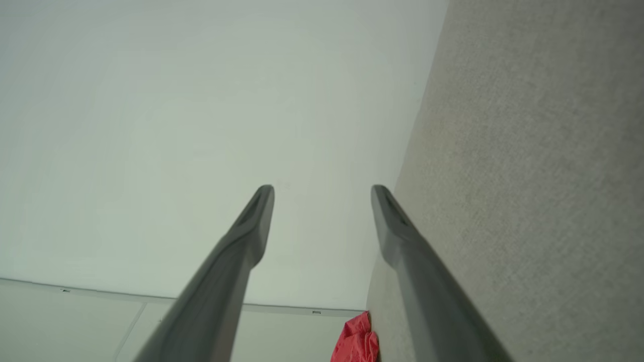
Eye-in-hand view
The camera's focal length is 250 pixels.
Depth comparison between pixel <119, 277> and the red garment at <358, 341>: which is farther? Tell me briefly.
Pixel <119, 277>.

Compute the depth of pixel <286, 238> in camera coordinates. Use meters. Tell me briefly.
Maybe 0.866 metres.

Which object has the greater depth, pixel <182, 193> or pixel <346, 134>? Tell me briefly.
pixel <182, 193>

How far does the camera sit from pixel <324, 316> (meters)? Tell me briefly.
Around 1.127 metres.

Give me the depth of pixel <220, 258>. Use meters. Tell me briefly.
I'd say 0.072 metres.

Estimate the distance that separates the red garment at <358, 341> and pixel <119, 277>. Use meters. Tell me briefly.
Close to 1.128 metres.

